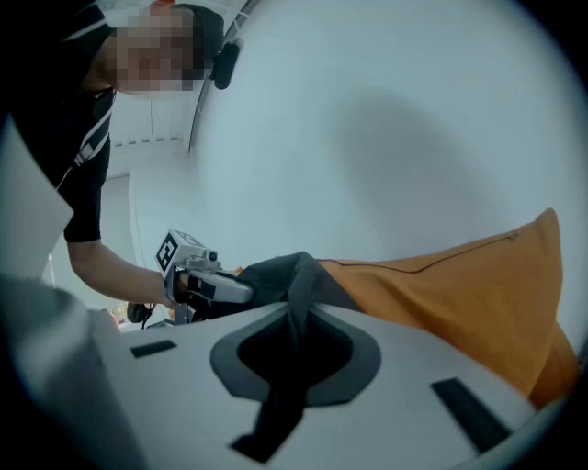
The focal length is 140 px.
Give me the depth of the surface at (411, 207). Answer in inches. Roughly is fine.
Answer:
Approx. 9 in
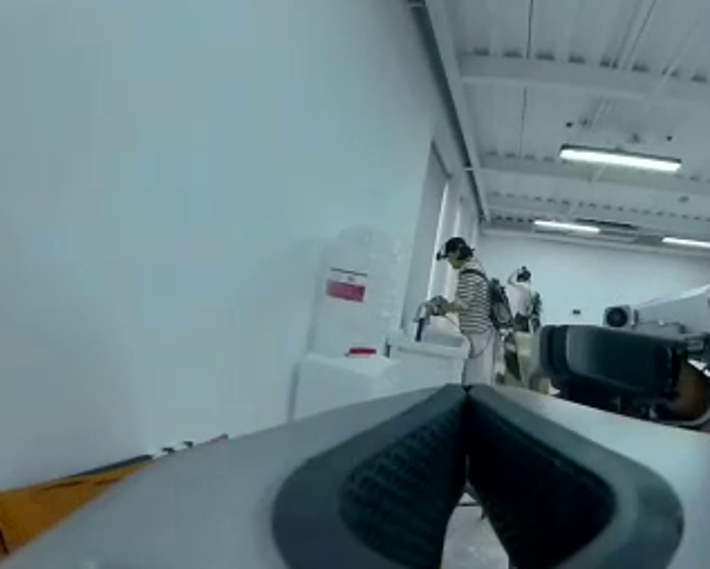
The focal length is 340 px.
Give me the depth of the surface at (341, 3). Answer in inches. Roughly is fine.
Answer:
Approx. 41 in
